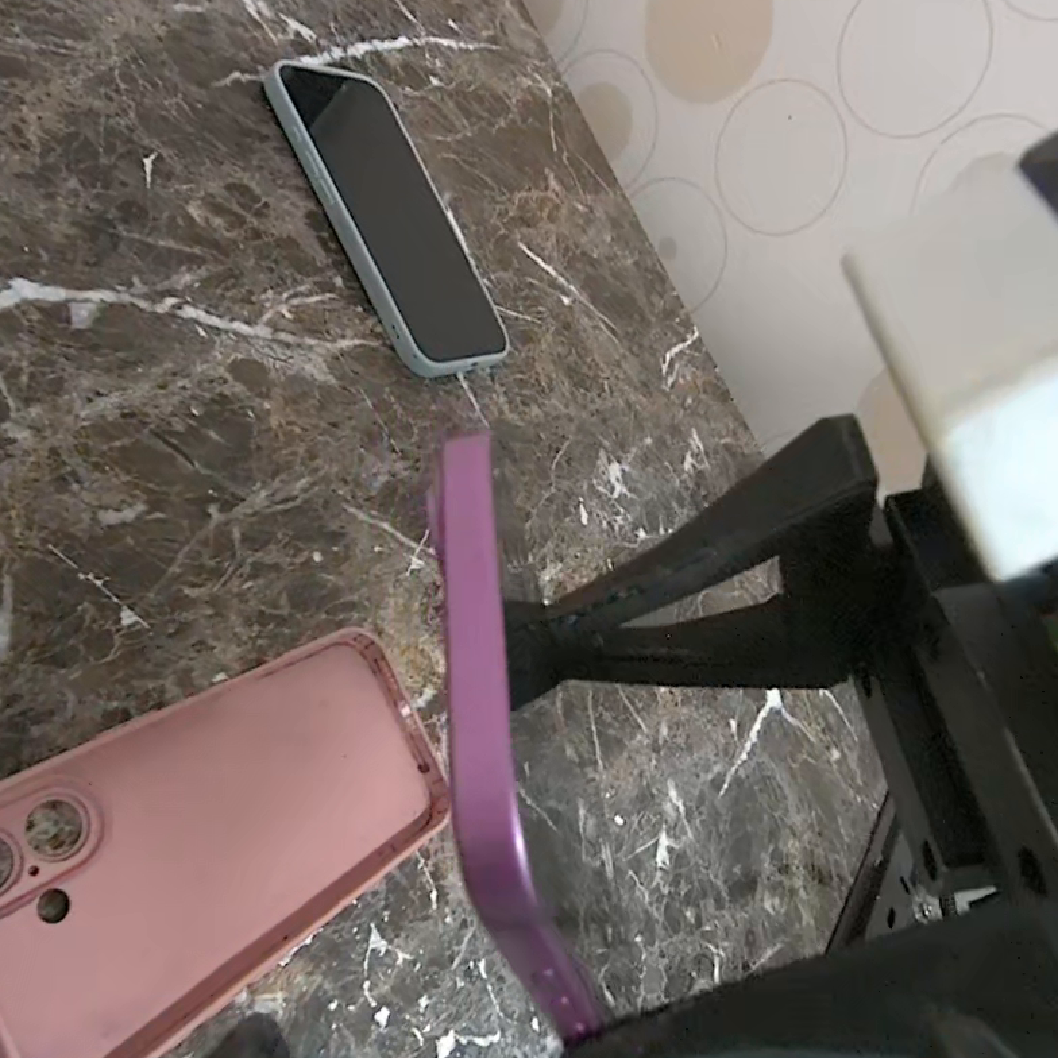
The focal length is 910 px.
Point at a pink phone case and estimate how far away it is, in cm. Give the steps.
Location: (124, 877)
Edge pixels: (128, 724), (247, 982)
Apparent size = √((247 − 128)² + (982 − 724)²) = 284 px
Real size ≈ 7.6 cm
Depth = focal length × real size / apparent size = 910 × 7.6 / 284 = 24.4 cm
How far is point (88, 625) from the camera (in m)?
0.261
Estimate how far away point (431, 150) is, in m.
0.501
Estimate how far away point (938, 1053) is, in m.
0.087
